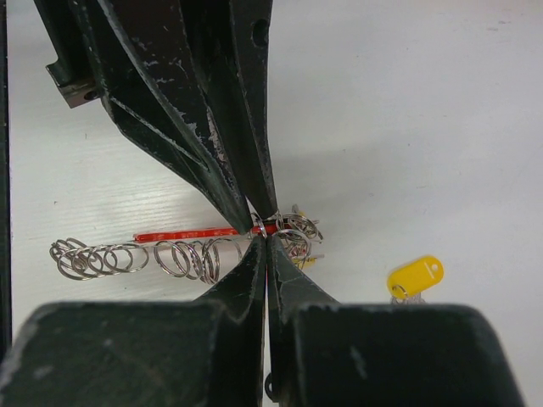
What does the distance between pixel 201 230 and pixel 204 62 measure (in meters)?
0.161

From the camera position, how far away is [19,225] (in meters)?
0.248

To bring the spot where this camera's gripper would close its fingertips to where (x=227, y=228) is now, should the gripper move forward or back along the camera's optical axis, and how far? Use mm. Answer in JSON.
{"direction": "forward", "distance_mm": 108}

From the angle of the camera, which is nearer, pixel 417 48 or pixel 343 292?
pixel 343 292

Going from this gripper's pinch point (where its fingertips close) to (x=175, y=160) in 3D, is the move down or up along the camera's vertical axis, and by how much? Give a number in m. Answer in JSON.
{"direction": "up", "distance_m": 0.037}

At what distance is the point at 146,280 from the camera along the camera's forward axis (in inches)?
9.68

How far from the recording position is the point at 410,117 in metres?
0.293

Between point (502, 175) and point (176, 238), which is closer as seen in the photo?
point (176, 238)

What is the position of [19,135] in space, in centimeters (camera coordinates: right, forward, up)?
(-20.3, 26.4, 5.6)

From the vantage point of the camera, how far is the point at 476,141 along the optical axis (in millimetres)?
293

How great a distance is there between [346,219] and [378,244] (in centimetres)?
3.3

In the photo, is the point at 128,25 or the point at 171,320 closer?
the point at 171,320

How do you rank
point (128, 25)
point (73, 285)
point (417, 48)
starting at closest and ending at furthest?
1. point (128, 25)
2. point (73, 285)
3. point (417, 48)

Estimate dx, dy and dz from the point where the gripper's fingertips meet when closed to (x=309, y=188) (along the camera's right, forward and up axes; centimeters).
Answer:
(3.3, 12.2, 3.0)

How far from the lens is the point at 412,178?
0.280 metres

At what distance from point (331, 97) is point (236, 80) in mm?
194

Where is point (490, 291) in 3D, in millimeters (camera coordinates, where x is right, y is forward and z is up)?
(176, 263, -70)

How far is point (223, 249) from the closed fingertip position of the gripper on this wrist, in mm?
112

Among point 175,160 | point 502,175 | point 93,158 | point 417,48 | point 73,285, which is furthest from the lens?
point 417,48

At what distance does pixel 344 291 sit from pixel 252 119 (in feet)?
0.573

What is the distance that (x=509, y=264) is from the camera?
0.884 feet

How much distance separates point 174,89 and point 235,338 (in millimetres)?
85

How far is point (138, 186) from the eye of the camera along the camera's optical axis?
261 mm

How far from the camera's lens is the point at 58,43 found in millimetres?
117

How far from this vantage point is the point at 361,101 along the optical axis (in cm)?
29.3

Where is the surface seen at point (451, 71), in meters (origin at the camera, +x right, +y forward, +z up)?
(0.169, 0.308, 0.125)

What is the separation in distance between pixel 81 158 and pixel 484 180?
13.34 inches
